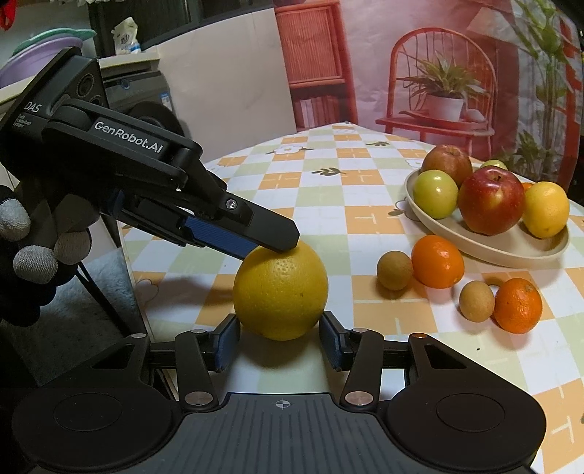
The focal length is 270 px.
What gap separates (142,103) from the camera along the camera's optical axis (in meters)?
0.911

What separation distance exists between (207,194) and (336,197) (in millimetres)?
221

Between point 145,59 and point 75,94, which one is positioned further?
point 145,59

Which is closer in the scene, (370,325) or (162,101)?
(370,325)

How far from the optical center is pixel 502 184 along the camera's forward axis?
166 mm

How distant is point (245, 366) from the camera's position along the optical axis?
15.5cm

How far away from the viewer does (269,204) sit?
31.8cm

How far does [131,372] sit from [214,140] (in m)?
1.374

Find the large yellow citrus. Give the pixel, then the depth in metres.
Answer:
(280, 290), 0.121 metres

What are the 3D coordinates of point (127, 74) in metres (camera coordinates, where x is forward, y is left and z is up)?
(0.865, 0.670, 0.799)

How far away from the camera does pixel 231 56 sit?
3.213 ft

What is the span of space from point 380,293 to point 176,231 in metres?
0.149

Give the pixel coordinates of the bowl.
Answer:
(511, 252)

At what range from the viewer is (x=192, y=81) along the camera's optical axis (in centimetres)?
107.8

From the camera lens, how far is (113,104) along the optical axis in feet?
2.619

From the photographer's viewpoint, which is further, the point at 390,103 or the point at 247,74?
the point at 247,74

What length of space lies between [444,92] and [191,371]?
0.996 m

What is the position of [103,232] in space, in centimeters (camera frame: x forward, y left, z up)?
(93.2, 70.9, 9.1)

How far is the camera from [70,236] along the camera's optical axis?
0.400 ft
